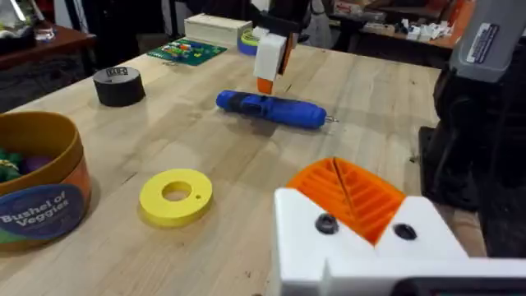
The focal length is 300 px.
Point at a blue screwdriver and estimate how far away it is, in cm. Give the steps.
Pixel: (271, 108)
Edges: (215, 100), (334, 119)
Size in pixels = sqrt((334 - 215)^2 + (119 - 100)^2) = 121 px
True size ≈ 23.0 cm
Depth = focal length * true size / size in pixels = 300 * 23.0 / 121 = 57.0 cm
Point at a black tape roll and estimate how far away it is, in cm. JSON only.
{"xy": [117, 85], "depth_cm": 55.4}
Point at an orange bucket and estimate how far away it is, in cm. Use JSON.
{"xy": [45, 205], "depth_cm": 29.0}
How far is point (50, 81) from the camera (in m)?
2.565
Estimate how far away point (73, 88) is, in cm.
62.7
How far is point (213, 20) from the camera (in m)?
0.936
